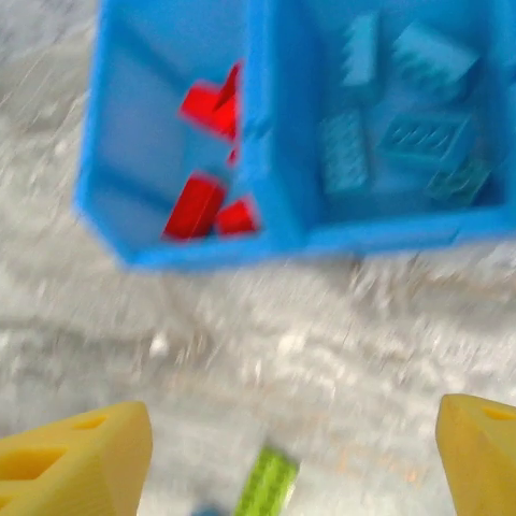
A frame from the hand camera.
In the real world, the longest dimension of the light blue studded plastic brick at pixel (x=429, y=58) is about 0.066 m.
